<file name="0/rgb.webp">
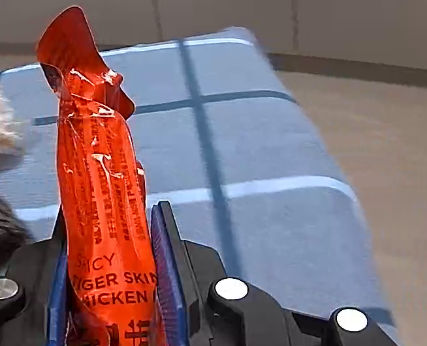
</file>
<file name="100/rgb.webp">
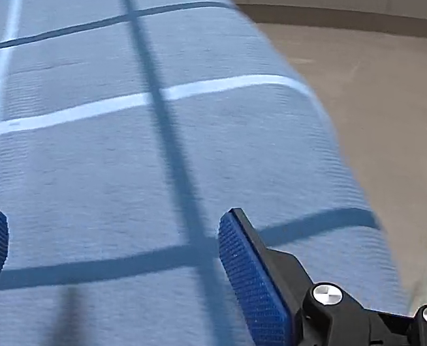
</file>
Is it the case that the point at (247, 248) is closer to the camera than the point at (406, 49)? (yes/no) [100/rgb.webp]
yes
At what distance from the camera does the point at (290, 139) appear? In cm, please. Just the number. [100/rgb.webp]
21.1
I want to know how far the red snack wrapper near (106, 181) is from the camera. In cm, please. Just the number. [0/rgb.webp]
10.7
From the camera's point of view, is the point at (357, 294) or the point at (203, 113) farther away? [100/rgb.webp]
point at (203, 113)
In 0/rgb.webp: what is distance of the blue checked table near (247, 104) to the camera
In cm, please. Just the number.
33.8
